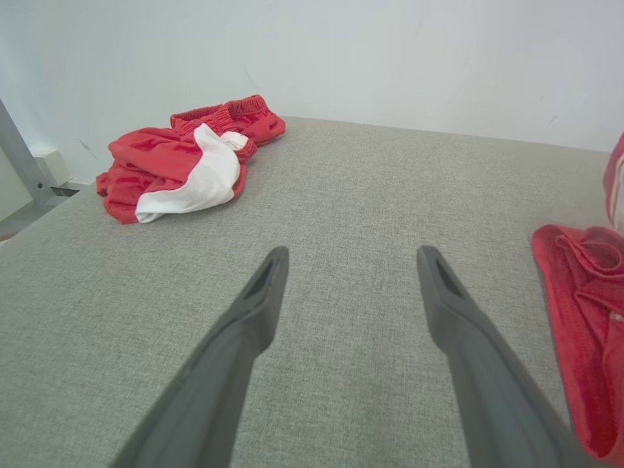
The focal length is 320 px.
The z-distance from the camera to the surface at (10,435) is 0.161 metres.
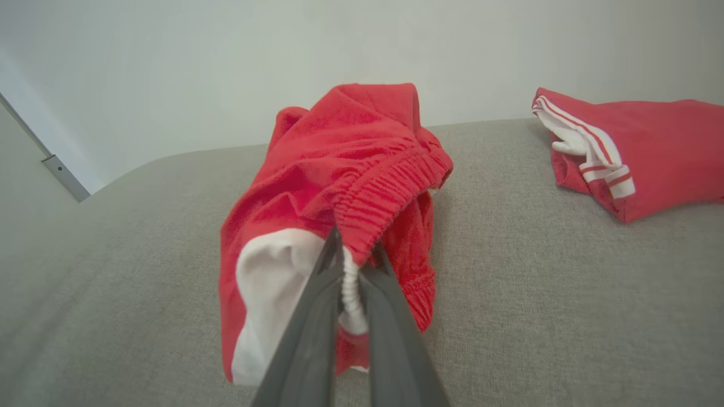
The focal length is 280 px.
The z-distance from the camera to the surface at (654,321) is 0.134 metres.
